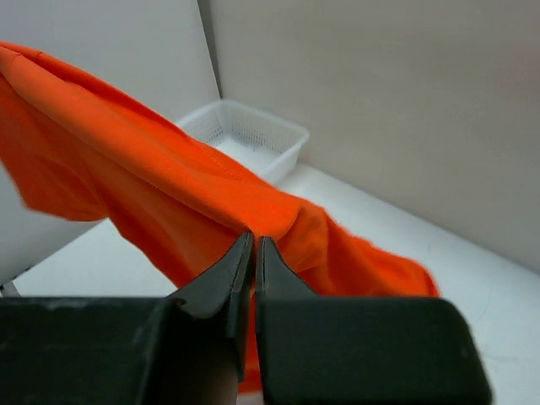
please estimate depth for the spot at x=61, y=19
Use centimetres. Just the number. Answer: 61.3
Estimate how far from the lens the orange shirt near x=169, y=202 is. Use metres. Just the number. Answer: 0.194
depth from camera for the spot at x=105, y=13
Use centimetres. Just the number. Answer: 66.4
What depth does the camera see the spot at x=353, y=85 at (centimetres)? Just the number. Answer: 65.4
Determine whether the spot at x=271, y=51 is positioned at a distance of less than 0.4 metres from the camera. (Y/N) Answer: N
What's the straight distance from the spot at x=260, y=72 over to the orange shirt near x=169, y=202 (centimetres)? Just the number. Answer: 69.7
